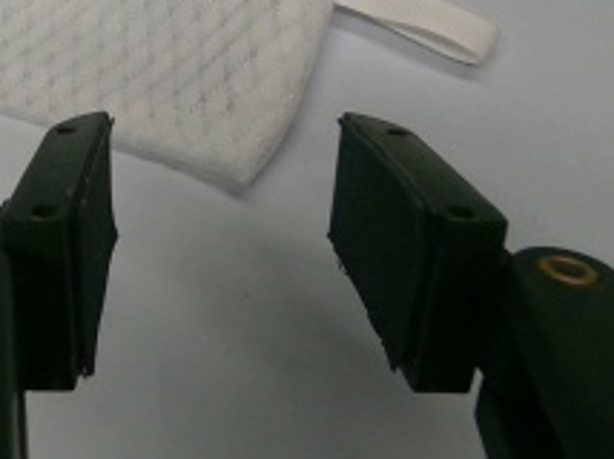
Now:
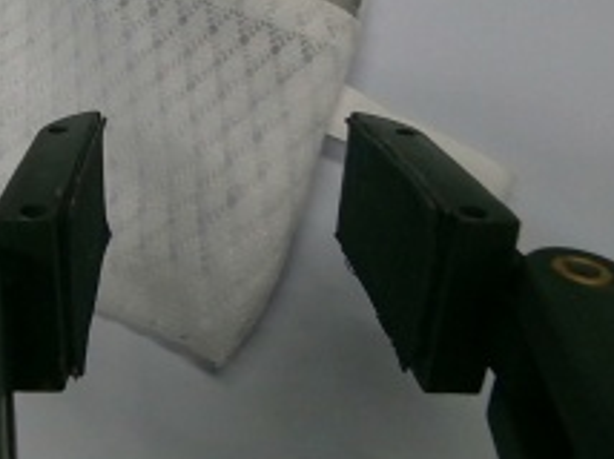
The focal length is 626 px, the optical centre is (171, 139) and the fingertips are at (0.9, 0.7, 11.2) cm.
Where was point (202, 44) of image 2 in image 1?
out of view
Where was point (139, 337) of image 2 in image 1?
[172, 172]
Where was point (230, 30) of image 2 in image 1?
out of view
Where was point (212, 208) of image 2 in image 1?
[236, 61]
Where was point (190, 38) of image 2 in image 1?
out of view
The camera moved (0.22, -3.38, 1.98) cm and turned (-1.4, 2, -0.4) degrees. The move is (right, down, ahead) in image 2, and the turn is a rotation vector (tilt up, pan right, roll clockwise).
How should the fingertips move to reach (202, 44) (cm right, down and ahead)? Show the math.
Same point in image 1: out of view, so can't triangulate
Estimated depth ≈ 13.4 cm
Right of the camera = (x - centre x) · depth / focal length = (202 - 171) · 13.4 / 626 = 0.7 cm
Down from the camera = (y - centre y) · depth / focal length = (44 - 139) · 13.4 / 626 = -2.0 cm
From the fingertips = (right, down, depth) - fingertips = (0.7, -2.0, 13.4) - (0.9, 0.7, 11.2) = (-0.2, -2.7, 2.2) cm
Between the fingers? no
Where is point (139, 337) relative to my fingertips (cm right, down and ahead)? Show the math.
Same point in image 1: (172, 172)
Lens distortion: small
With the camera's turn undone = (172, 172) rotated by (1.4, -2, 0.4) degrees = (150, 157)
Disparity in y = 157 - 337 = -180 px
Pixels from centre = 157 - 139 = 18 px
Depth = (focal length · move down - pixels from centre · move ahead) / disparity = (626 · (-3.38) - 18 · 1.98) / (-180) = (-2115.88 - 35.64) / (-180) = -2151.52 / (-180) = 12.0 cm
Right of the camera = (x - centre x) · depth / focal length = (139 - 171) · 12.0 / 626 = -0.6 cm
Down from the camera = (y - centre y) · depth / focal length = (337 - 139) · 12.0 / 626 = 3.8 cm
From the fingertips = (right, down, depth) - fingertips = (-0.6, 3.8, 12.0) - (0.9, 0.7, 11.2) = (-1.5, 3.1, 0.8) cm
Between the fingers? no
